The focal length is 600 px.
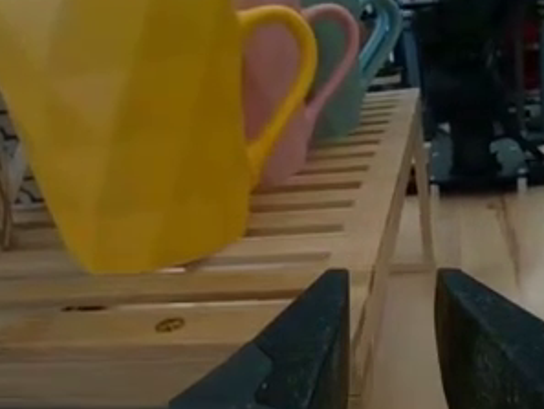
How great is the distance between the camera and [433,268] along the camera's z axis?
0.555 m

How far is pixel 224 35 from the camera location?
201mm

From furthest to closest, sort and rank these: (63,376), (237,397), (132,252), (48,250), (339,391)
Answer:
(48,250)
(132,252)
(63,376)
(339,391)
(237,397)

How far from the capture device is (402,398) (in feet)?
1.271

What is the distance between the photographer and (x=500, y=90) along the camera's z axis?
68.0cm

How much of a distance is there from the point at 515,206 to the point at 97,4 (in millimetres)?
591

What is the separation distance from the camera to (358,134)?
377 mm

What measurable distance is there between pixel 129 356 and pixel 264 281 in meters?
0.047

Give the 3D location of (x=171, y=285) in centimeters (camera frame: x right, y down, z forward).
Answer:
(-3.3, 2.7, 20.6)

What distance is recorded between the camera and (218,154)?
0.698 feet

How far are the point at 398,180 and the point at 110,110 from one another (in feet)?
0.475

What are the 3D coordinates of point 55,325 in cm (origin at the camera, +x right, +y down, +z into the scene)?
(-6.7, 3.8, 19.5)

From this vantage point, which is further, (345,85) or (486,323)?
(345,85)

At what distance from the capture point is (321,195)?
0.885 ft

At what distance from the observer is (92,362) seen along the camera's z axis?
17.8 cm

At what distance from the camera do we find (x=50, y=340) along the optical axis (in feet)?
0.613

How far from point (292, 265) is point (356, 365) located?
0.059 m

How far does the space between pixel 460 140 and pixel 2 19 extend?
0.623m

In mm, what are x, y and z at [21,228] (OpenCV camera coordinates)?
(-117, 11, 298)

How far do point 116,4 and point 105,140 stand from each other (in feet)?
0.138

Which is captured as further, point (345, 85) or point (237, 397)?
point (345, 85)

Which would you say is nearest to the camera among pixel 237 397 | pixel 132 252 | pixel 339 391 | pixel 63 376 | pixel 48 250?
pixel 237 397

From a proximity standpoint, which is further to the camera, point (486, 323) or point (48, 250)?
point (48, 250)
